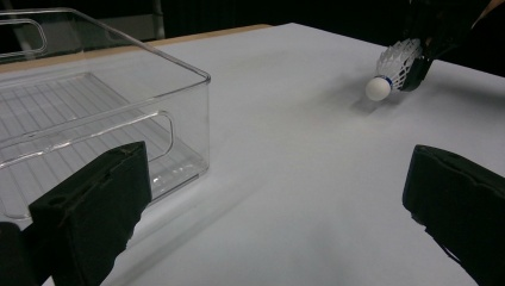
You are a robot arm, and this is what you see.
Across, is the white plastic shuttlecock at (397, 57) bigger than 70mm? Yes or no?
no
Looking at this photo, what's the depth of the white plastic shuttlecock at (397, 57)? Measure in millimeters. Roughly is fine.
~300mm
